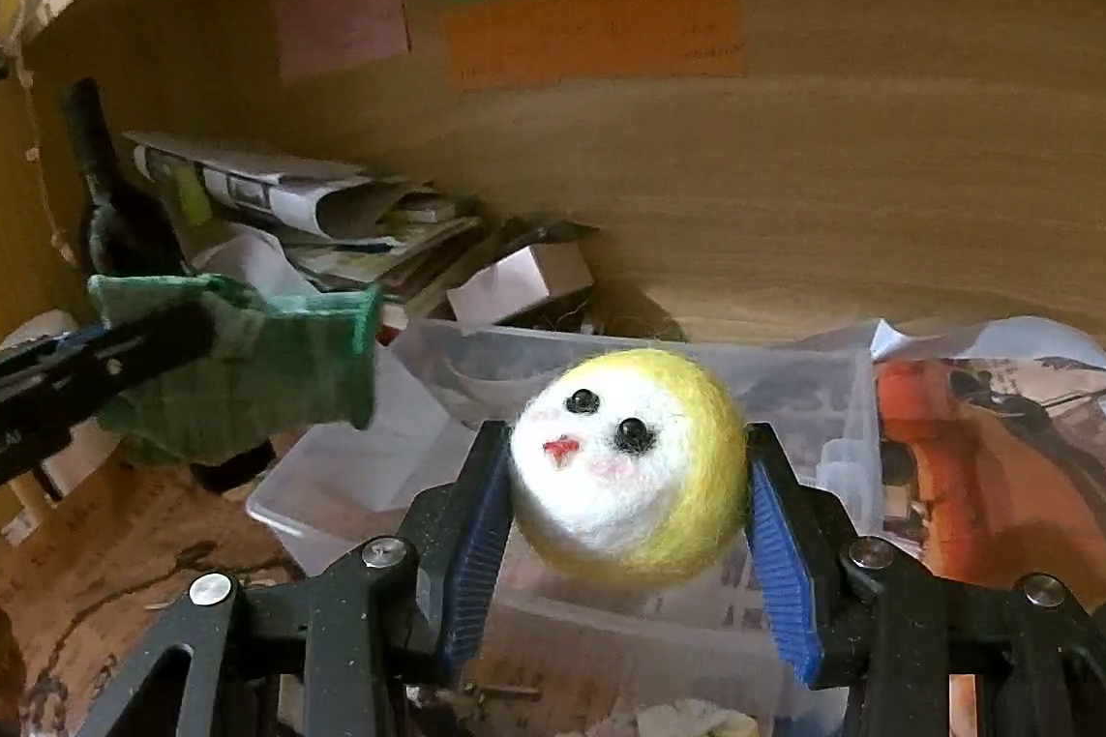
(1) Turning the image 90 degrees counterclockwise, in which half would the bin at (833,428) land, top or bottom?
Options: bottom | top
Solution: top
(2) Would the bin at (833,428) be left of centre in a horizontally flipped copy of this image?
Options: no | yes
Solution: yes
